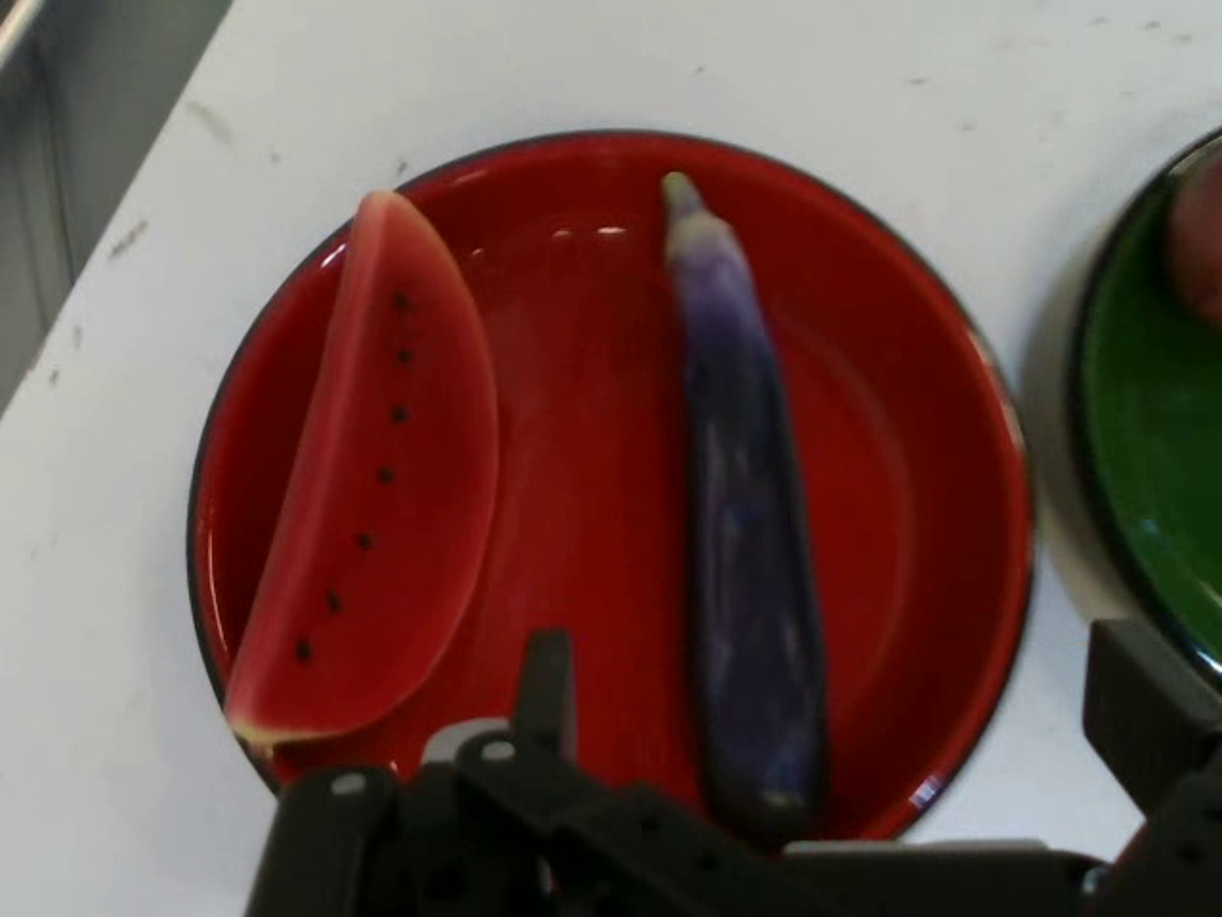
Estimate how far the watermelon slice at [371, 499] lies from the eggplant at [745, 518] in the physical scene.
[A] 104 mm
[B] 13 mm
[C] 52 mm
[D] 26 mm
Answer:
A
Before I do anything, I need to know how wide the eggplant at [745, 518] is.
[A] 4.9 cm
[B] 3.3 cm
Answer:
B
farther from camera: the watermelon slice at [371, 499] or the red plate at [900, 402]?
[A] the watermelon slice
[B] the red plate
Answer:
B
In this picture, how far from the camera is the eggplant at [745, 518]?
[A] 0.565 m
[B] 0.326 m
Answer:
B
